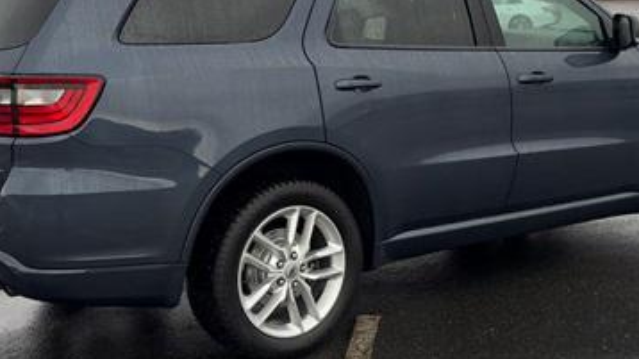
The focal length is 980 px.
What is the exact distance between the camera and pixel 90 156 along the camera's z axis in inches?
142

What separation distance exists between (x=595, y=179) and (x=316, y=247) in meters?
1.73

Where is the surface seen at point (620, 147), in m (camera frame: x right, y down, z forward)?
(1.62, -0.17, 5.29)

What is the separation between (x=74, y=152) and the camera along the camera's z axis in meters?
3.59

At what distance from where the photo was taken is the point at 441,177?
456 centimetres

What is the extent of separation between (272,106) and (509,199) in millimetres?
1512

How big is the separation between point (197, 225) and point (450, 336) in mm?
1361

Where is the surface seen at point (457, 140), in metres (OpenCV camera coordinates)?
(0.65, -0.18, 4.60)

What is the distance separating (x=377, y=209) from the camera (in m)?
4.39

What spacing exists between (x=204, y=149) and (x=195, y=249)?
18.3 inches

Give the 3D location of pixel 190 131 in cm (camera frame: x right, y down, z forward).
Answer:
(-50, -18, 376)

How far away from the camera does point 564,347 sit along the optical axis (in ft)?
14.2

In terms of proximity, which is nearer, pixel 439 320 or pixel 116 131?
pixel 116 131

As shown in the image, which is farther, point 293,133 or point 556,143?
point 556,143

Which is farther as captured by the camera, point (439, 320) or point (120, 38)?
point (439, 320)

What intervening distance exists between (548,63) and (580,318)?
1.28 m

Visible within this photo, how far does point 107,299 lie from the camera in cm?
379

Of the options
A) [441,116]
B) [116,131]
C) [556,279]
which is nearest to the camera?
[116,131]

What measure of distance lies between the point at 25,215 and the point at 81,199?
21 cm

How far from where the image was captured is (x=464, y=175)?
15.2ft

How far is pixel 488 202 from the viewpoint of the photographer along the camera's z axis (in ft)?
15.7

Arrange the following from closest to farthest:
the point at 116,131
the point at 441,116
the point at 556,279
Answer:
the point at 116,131
the point at 441,116
the point at 556,279

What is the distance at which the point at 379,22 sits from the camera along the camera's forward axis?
14.5 feet
